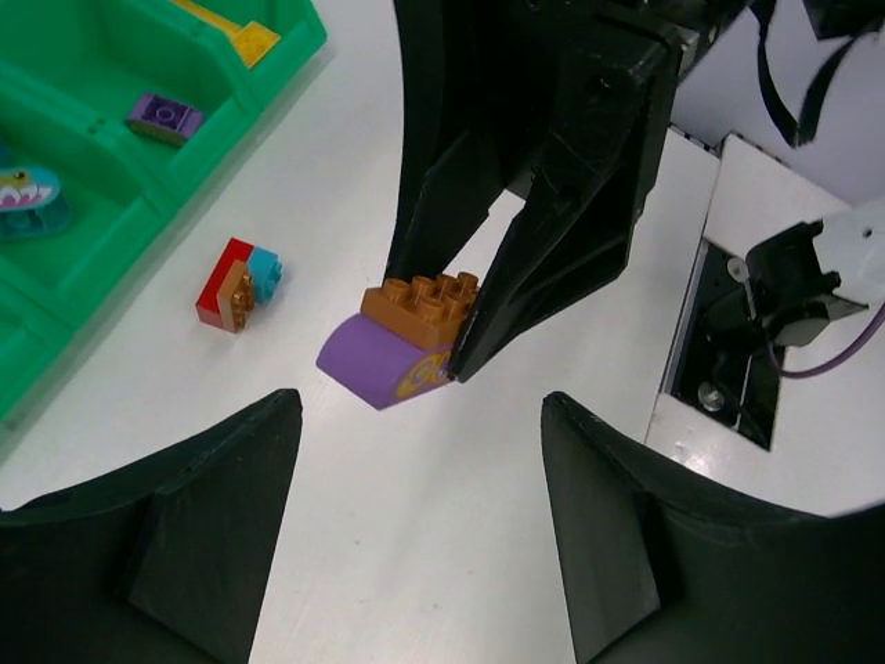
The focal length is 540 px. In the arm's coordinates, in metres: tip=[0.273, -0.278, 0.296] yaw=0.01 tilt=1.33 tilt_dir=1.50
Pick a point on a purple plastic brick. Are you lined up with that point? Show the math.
Purple plastic brick: pixel (385, 370)
Spot straight below the gripper: (321, 517)
Offset right in the picture ≈ -0.006 m (measured parallel to the ground, though from here the point appears right of the landing spot)
Offset up in the picture ≈ 0.017 m
Picture right, in the arm's axes = (cos(yaw), sin(yaw)) = (cos(0.01), sin(0.01)) = (1.000, 0.010)
Picture up, in the arm's axes = (-sin(yaw), cos(yaw)) = (-0.010, 1.000)
Move = offset right × picture right + offset up × picture up = -0.006 × (1.000, 0.010) + 0.017 × (-0.010, 1.000) = (-0.006, 0.017) m
Target = tip + move = (0.273, -0.278) + (-0.006, 0.017) = (0.267, -0.261) m
Length of the move = √((-0.006)² + 0.017²) = 0.018 m
Lined up (within 0.02 m)? 0.018 < 0.02, so yes
